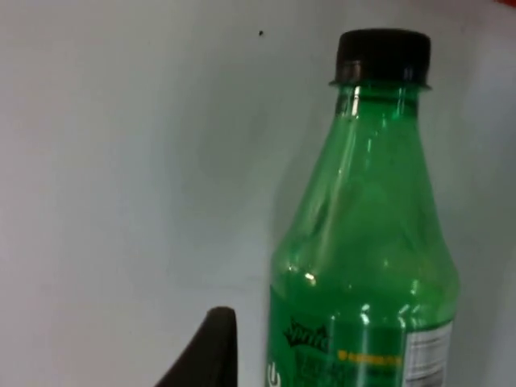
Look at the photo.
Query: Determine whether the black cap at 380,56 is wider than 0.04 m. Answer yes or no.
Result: no
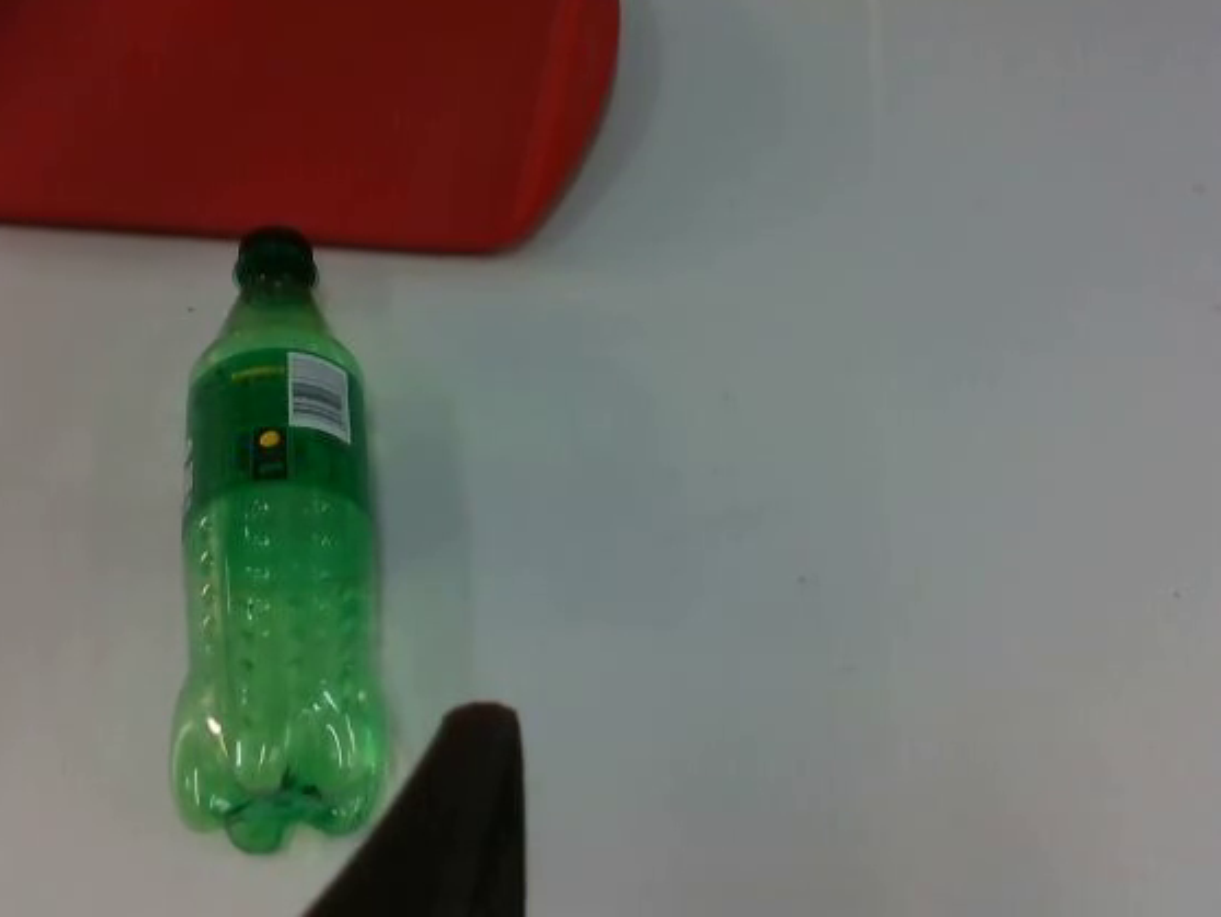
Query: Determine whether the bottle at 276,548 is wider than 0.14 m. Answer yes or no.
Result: no
